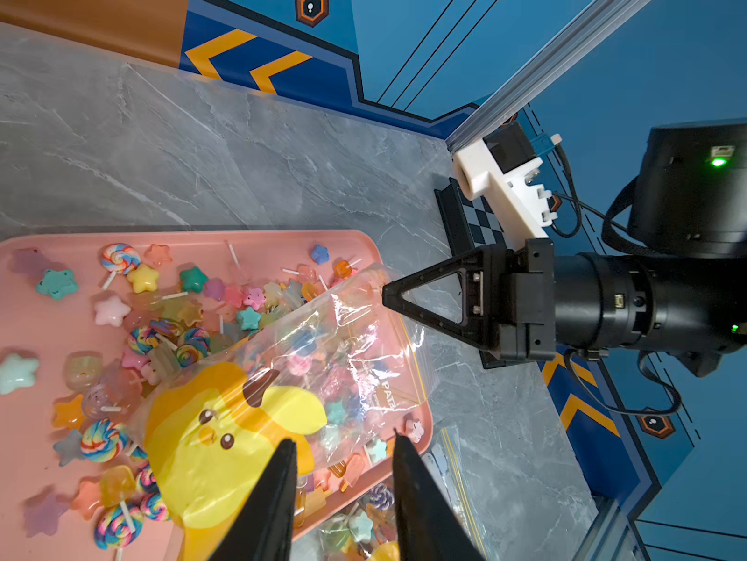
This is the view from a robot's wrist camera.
Question: State whether the yellow chick seen at (221,421) appears left or right of the gripper. Reply in plain English.
Answer: Looks like left.

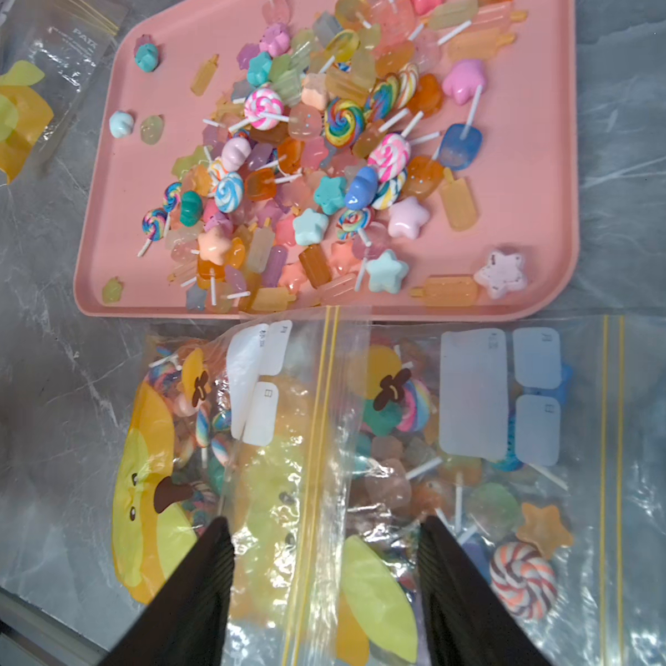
Question: State whether the pink tray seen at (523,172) appears left or right of the gripper. Reply in plain English.
Answer: Looks like right.

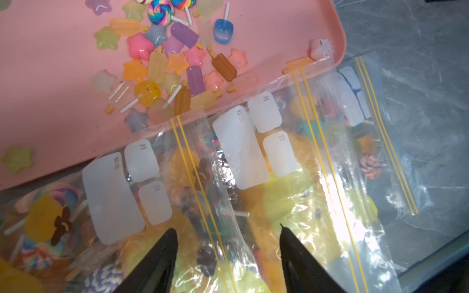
Question: State whether the pink tray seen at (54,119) appears left or right of the gripper. Reply in plain English.
Answer: Looks like left.

